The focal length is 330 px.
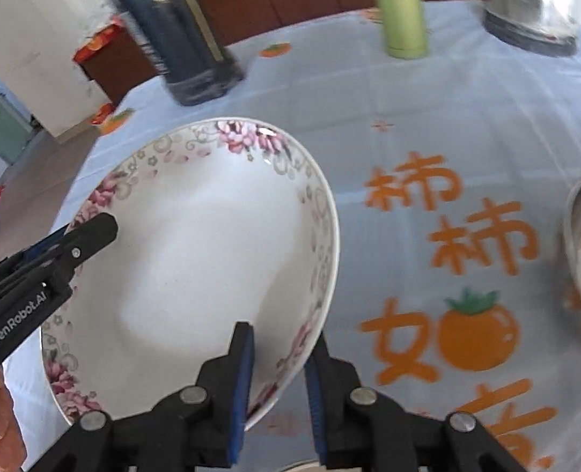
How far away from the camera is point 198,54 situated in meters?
0.398

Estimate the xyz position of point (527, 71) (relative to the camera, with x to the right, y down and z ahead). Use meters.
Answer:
(0.289, -0.202, 0.285)

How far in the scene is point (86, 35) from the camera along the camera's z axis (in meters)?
1.822

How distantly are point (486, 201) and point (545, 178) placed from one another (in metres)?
0.066

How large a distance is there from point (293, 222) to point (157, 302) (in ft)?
0.285

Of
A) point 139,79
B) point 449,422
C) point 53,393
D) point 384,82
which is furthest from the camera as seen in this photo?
point 139,79

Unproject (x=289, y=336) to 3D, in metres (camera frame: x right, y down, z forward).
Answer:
(0.000, 0.039, 0.124)

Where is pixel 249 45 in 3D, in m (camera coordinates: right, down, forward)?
(-0.072, -0.358, 0.538)

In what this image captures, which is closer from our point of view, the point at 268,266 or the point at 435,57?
the point at 268,266

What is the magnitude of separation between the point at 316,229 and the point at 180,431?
0.088 metres

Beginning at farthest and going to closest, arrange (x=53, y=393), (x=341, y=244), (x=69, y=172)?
(x=69, y=172)
(x=341, y=244)
(x=53, y=393)

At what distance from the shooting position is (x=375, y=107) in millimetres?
323

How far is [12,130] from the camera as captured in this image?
13.064 feet

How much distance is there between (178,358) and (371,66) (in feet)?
1.280

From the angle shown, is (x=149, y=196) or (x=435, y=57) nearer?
(x=149, y=196)

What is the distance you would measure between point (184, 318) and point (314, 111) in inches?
10.91

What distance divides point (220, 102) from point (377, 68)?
0.223 meters

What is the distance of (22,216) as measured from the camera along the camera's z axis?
8.606ft

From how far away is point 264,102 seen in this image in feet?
1.301

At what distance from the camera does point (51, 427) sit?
9.21 inches

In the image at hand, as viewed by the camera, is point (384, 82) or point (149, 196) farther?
point (384, 82)

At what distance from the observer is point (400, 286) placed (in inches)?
8.37

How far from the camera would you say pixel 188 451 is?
2.34 inches
